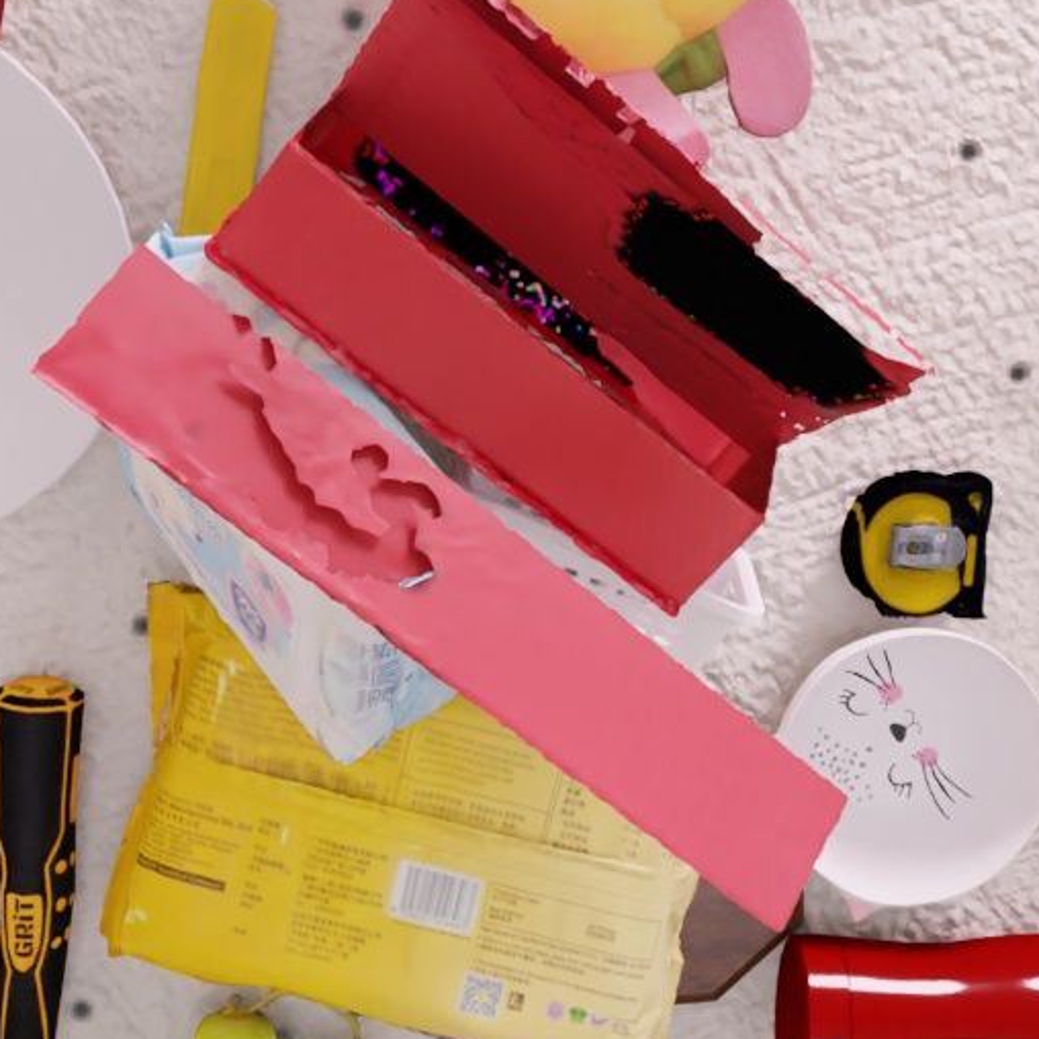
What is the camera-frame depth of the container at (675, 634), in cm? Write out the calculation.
Edge pixels: (467, 469), (711, 660)
True size parallel to the image plane ≈ 12.1 cm
Size in the image = √((711 - 467)² + (660 - 469)²) = 310 px
Focal length ≈ 1880 px
Depth = focal length · true size / size in the image = 1880 · 12.1 / 310 = 73.4 cm
